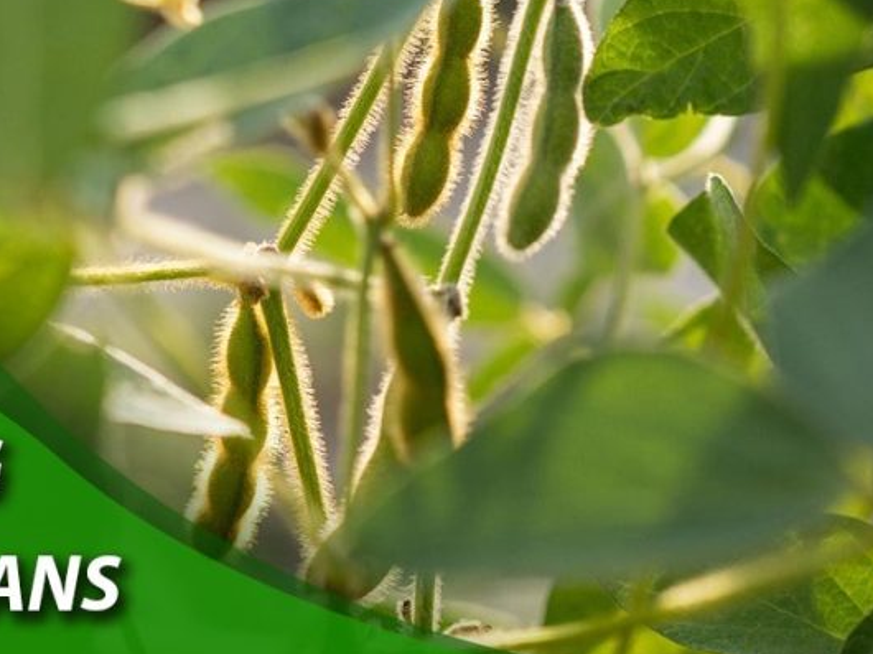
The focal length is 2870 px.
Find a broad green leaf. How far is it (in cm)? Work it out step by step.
Pixel: (608, 478)
Endpoints: (341, 529), (821, 443)
Apparent size = √((821 − 341)² + (529 − 443)²) = 488 px
Actual size ≈ 6.7 cm
Depth = focal length × actual size ÷ apparent size = 2870 × 6.7 ÷ 488 = 39.4 cm
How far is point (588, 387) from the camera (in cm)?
39.8
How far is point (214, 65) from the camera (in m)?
0.399
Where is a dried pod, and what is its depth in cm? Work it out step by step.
Pixel: (552, 130)
Endpoints: (527, 252), (578, 0)
Apparent size = √((578 − 527)² + (252 − 0)²) = 257 px
Actual size ≈ 4.7 cm
Depth = focal length × actual size ÷ apparent size = 2870 × 4.7 ÷ 257 = 52.5 cm
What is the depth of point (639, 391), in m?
0.400
